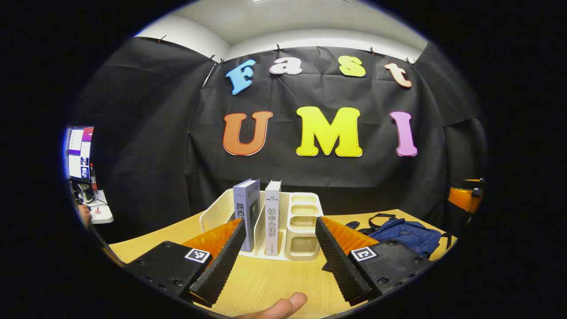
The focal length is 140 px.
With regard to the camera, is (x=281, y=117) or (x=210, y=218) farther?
(x=281, y=117)

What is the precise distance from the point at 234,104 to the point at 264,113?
23.1 cm

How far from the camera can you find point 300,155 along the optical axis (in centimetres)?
71.5

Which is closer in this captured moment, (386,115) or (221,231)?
(221,231)

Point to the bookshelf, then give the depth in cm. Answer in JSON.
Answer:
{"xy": [305, 221], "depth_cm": 35.6}

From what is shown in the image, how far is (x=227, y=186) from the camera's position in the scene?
29.92 inches

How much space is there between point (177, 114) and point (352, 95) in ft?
3.695

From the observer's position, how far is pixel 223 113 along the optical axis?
2.631 ft

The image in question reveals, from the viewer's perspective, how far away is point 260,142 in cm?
76.9

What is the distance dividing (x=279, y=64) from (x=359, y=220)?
118.1 centimetres

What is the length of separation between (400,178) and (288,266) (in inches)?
28.56

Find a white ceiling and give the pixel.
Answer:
[305,20]

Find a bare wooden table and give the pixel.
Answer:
(274,279)

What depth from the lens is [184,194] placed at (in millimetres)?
740

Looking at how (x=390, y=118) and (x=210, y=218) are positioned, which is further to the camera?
(x=390, y=118)

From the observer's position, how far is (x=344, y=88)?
67.6 centimetres

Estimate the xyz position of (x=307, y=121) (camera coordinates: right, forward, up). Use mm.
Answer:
(133, 719, 244)

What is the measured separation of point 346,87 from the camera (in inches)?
26.51

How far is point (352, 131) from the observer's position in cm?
66.4

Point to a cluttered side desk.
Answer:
[101, 212]

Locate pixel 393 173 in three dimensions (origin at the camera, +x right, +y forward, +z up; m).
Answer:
(0.594, 0.575, -0.073)
